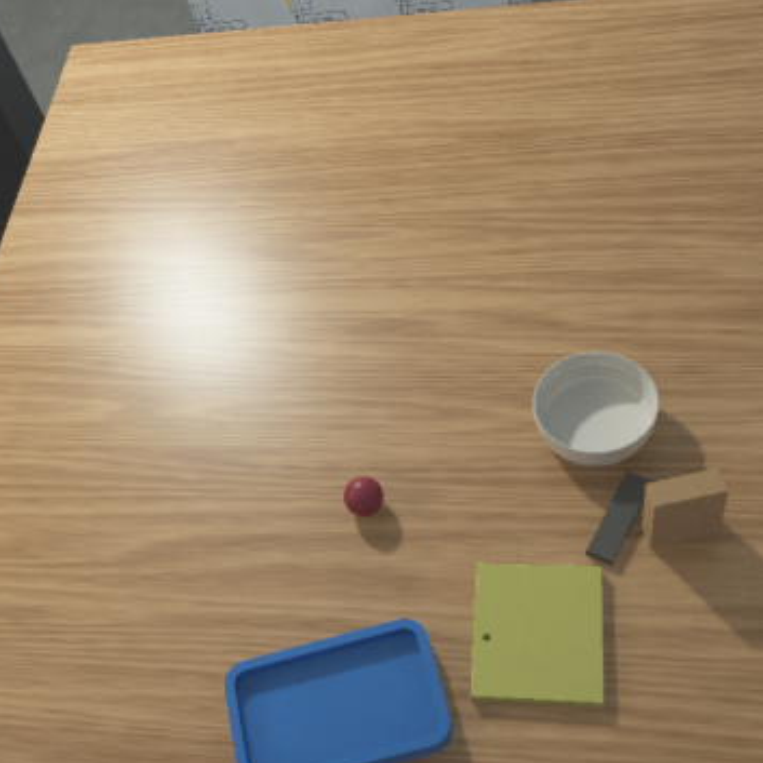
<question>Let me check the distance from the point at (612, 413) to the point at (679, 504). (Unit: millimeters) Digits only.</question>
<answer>122</answer>
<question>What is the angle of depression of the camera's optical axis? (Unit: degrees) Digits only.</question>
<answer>54</answer>
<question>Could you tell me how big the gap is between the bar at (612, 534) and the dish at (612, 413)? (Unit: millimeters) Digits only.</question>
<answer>9</answer>
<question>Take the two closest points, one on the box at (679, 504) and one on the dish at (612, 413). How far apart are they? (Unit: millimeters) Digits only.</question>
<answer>45</answer>
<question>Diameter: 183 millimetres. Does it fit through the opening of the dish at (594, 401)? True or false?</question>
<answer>false</answer>
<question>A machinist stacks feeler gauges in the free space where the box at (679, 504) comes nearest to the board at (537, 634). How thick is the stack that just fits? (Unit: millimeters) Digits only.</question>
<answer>37</answer>
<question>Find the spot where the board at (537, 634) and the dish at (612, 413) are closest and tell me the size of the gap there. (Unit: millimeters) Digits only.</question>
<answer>77</answer>
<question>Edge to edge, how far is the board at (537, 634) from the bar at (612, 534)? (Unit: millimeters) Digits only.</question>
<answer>7</answer>
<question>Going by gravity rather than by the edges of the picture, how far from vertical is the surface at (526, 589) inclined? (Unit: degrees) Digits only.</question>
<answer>90</answer>
